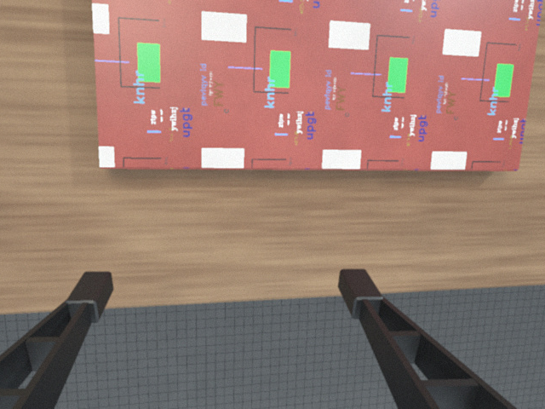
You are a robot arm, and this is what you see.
Operator: Could you estimate how far the book at [313, 83] is from the camera, in cm?
Robot: In camera coordinates, the book at [313, 83] has a depth of 20 centimeters.
Operator: Could you estimate how far pixel [446, 343] is from the camera, in cm?
Robot: In camera coordinates, pixel [446, 343] has a depth of 127 centimeters.
Operator: Could you estimate how far pixel [212, 198] is from the camera, in cm?
Robot: In camera coordinates, pixel [212, 198] has a depth of 21 centimeters.
Operator: Could you estimate how far pixel [480, 20] is from the camera, in cm?
Robot: In camera coordinates, pixel [480, 20] has a depth of 21 centimeters.
Operator: Could you estimate how far pixel [367, 350] is from the camera, in cm?
Robot: In camera coordinates, pixel [367, 350] has a depth of 120 centimeters.
Operator: Could you estimate how far pixel [40, 317] is from the camera, in cm?
Robot: In camera coordinates, pixel [40, 317] has a depth of 95 centimeters.
